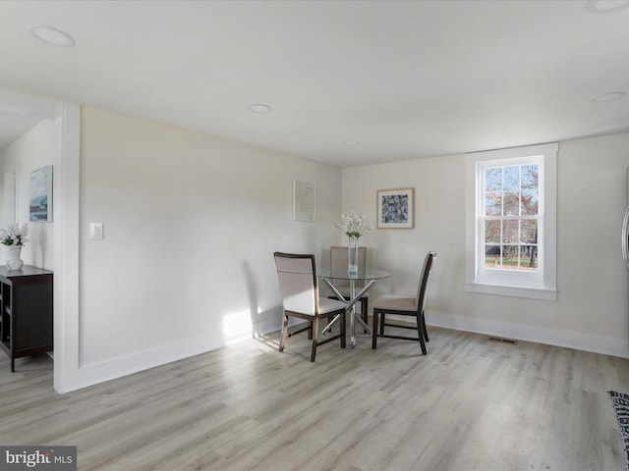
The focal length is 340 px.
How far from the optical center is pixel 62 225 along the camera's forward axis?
263 centimetres

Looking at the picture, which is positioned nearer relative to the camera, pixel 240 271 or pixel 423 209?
pixel 240 271

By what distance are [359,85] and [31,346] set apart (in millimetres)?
3518

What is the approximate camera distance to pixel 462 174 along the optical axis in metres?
4.40

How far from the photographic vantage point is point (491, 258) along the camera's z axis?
4340 millimetres

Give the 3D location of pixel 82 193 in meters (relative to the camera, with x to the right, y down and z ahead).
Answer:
(-1.85, -0.33, 2.74)

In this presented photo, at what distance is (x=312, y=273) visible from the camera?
3291 mm

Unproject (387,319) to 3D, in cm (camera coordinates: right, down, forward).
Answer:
(104, 119, 487)

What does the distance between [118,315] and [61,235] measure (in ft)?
2.62

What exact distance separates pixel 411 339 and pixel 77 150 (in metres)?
3.48

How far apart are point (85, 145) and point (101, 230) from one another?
27.0 inches

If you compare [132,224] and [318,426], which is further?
[132,224]

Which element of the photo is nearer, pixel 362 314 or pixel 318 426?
pixel 318 426

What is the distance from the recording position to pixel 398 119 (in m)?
3.04

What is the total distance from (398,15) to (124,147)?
2.48 meters

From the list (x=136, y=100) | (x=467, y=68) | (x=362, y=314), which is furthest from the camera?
(x=362, y=314)

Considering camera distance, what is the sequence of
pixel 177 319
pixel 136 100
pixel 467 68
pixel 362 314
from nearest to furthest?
pixel 467 68
pixel 136 100
pixel 177 319
pixel 362 314

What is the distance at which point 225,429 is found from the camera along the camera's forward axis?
85.2 inches

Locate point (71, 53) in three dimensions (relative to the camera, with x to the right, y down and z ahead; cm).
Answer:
(-137, -102, 193)

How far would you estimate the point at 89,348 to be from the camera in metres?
2.78

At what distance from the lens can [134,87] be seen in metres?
2.40

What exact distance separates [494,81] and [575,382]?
2.51m

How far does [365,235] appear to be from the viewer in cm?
523
